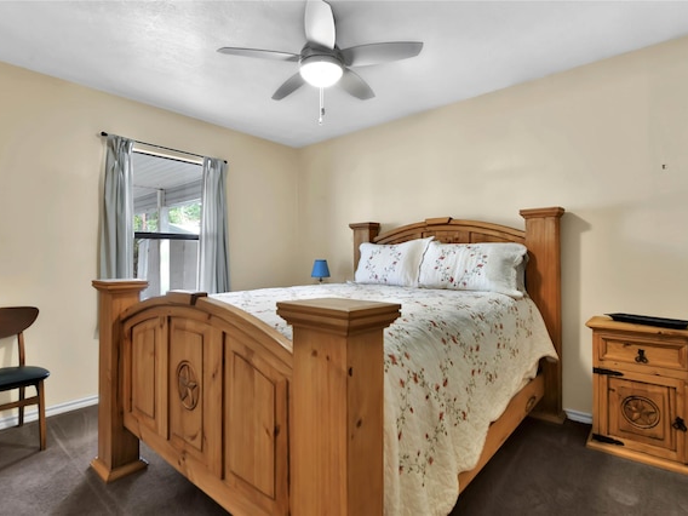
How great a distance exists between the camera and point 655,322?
6.94ft

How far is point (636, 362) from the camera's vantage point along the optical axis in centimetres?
214

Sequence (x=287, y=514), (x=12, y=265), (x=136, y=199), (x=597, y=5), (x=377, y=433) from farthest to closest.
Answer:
(x=136, y=199) > (x=12, y=265) > (x=597, y=5) > (x=287, y=514) > (x=377, y=433)

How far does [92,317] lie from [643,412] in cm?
378

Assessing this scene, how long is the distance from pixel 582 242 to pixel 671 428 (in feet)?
3.96

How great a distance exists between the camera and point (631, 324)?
2.19m

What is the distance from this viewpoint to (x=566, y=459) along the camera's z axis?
209 centimetres

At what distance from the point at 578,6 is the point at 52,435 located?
4032mm

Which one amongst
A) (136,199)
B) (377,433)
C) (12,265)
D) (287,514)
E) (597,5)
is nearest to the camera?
(377,433)

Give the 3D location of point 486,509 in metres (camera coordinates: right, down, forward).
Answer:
(0.62, 1.10, 1.64)

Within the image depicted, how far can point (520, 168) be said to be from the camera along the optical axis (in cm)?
296

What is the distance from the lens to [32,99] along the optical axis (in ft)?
8.49

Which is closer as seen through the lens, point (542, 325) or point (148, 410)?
point (148, 410)

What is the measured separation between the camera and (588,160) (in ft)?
8.73

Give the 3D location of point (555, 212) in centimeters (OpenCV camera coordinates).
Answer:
(148, -32, 263)

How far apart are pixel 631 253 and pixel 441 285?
1.22 meters

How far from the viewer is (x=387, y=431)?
39.6 inches

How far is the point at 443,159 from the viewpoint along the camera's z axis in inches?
133

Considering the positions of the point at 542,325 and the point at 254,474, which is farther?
the point at 542,325

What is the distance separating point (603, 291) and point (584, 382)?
655mm

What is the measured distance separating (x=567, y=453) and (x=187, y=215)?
11.7ft

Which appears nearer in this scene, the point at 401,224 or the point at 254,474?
the point at 254,474

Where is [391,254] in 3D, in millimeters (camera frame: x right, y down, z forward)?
(408, -26, 3186)
